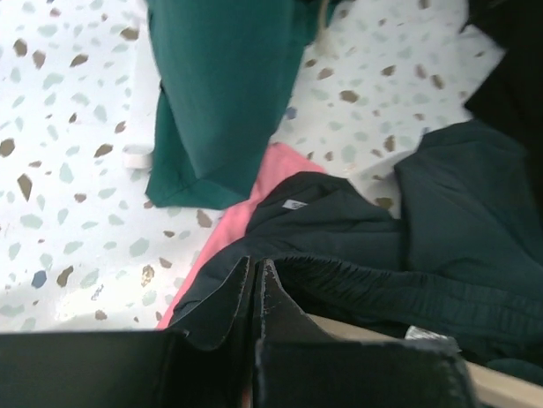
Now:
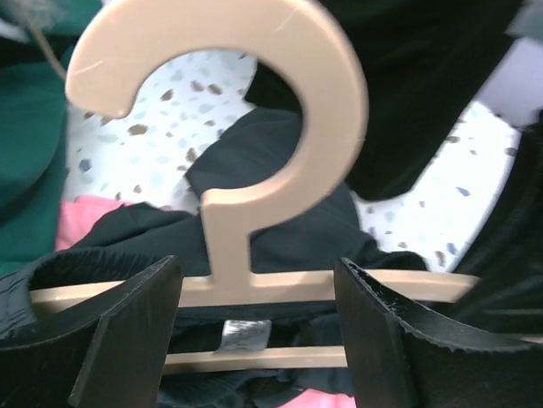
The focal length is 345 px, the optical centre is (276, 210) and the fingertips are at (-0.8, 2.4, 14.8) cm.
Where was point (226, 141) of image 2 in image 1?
[444, 153]
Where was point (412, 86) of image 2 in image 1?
out of view
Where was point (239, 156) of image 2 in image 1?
[457, 180]
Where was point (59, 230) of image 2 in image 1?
[258, 173]
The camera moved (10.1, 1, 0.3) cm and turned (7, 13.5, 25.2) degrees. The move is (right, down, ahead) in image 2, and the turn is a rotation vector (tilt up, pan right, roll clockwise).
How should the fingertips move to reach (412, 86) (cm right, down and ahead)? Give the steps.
Same point in image 1: out of view, so can't triangulate
Depth by eye: about 31.0 cm
Right of the camera = (x - centre x) * depth / focal length = (412 - 276) * 31.0 / 345 = 12.2 cm
Down from the camera = (y - centre y) * depth / focal length = (86 - 210) * 31.0 / 345 = -11.1 cm
Offset = (right, down, depth) - fingertips = (12.2, -11.1, 31.0) - (-0.8, 2.4, 14.8) = (13.0, -13.5, 16.2) cm
Would the fingertips close on that exact spot? no
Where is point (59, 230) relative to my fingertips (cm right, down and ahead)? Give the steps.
Same point in image 1: (258, 173)
Lens distortion: small
Without the rotation = (258, 173) rotated by (-7, -13.5, -25.2) degrees = (171, 243)
Disparity in x = 171 - 59 = 112 px
Pixels from centre = 171 - 276 = -105 px
Depth = (focal length * move right - pixels from centre * move ahead) / disparity = (345 * 10.1 - (-105) * 0.3) / 112 = (3484.5 - (-31.5)) / 112 = 3516 / 112 = 31.4 cm
Right of the camera: about -20.0 cm
Down from the camera: about 1.9 cm
Offset = (right, down, depth) - fingertips = (-20.0, 1.9, 31.4) - (-0.8, 2.4, 14.8) = (-19.2, -0.5, 16.6) cm
Would the fingertips close on that exact spot? no
